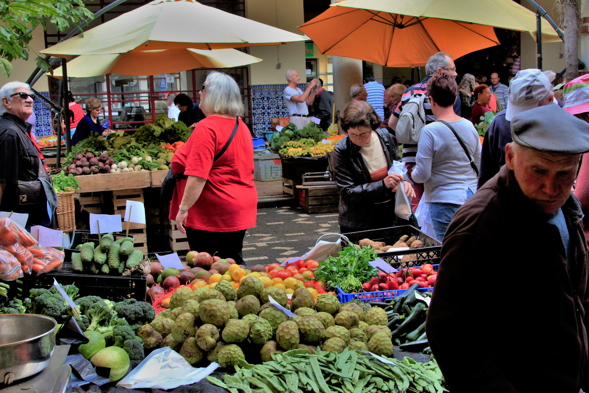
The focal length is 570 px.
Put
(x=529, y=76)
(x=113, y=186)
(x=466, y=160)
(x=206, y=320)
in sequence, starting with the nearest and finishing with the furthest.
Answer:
(x=206, y=320), (x=529, y=76), (x=466, y=160), (x=113, y=186)

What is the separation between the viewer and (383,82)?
18516 mm

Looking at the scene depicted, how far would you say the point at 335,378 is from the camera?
2.63m

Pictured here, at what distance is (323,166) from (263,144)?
5.32 m

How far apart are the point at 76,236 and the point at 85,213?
11.3 feet

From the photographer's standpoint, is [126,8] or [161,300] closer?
[161,300]

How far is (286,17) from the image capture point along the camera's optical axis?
590 inches

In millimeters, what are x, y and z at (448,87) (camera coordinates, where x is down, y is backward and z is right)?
(-854, -4483, 1215)

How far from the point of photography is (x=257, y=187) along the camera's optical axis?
12.0m

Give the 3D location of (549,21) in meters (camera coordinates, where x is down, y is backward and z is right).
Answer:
(-2.17, -7.06, 3.16)

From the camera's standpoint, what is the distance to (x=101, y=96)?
47.9 ft

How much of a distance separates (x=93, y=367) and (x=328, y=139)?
8.08m

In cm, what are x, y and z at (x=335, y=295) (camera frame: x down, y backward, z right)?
(60, -340, 25)

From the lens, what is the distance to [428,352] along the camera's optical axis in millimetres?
2992

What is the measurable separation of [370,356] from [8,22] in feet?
8.93

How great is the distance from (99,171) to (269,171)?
595cm

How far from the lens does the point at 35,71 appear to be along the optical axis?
6863mm

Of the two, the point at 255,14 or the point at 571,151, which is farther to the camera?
the point at 255,14

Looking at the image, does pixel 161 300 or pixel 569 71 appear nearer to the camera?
pixel 161 300

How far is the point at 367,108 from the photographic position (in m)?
4.50

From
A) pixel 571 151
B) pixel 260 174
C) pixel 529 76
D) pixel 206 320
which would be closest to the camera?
pixel 571 151

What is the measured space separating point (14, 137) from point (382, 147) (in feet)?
9.89

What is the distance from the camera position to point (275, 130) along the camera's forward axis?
1493 centimetres
